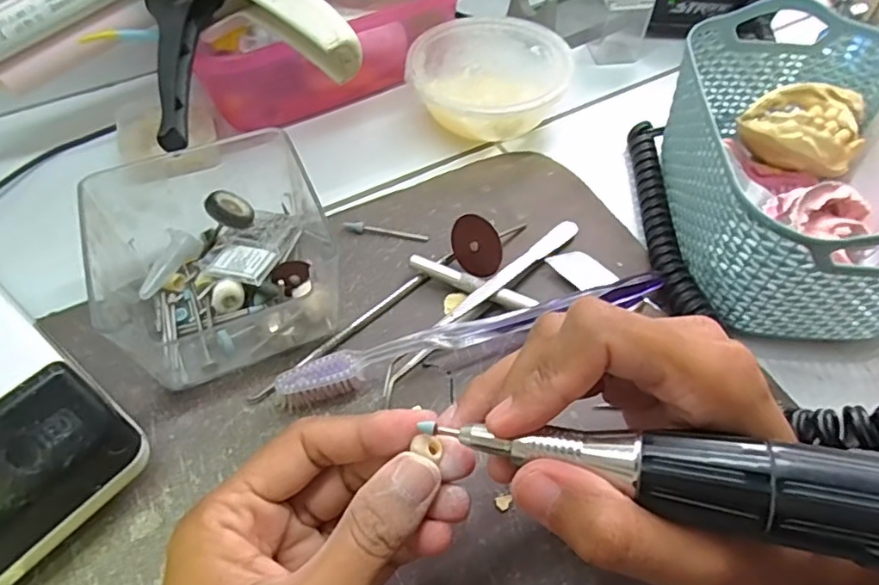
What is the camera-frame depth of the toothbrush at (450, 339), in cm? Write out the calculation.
Edge pixels: (275, 391), (658, 290)
Actual size across the line of sight ≈ 18.9 cm
Size in pixels = √((658 − 275)² + (391 − 290)²) = 396 px
Focal length ≈ 590 px
Depth = focal length × actual size / size in pixels = 590 × 18.9 / 396 = 28.2 cm
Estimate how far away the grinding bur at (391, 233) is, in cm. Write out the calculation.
Edge pixels: (343, 226), (428, 237)
Actual size across the line of sight ≈ 4.8 cm
Size in pixels = √((428 − 343)² + (237 − 226)²) = 86 px
Depth = focal length × actual size / size in pixels = 590 × 4.8 / 86 = 32.9 cm
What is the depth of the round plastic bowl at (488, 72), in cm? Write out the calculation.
Edge pixels: (404, 72), (573, 72)
Actual size across the line of sight ≈ 11.1 cm
Size in pixels = 573 − 404 = 169 px
Depth = focal length × actual size / size in pixels = 590 × 11.1 / 169 = 38.8 cm
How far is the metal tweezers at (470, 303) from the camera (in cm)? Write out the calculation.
Edge pixels: (382, 392), (573, 221)
Actual size across the line of sight ≈ 12.9 cm
Size in pixels = √((573 − 382)² + (392 − 221)²) = 256 px
Depth = focal length × actual size / size in pixels = 590 × 12.9 / 256 = 29.7 cm
